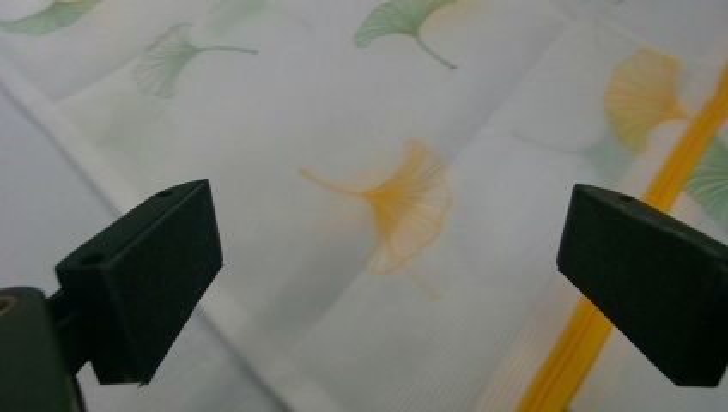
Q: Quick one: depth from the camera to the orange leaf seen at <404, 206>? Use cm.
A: The orange leaf seen at <404, 206> sits 14.9 centimetres from the camera.
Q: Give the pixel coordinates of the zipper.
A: <581, 339>
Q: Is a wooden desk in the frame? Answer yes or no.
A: no
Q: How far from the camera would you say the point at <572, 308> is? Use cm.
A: The camera depth at the point at <572, 308> is 12.9 centimetres.
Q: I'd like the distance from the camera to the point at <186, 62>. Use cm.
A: The z-distance from the camera to the point at <186, 62> is 19.2 centimetres.
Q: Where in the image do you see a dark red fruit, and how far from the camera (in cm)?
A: I can't answer that: there isn't a dark red fruit in the photo.
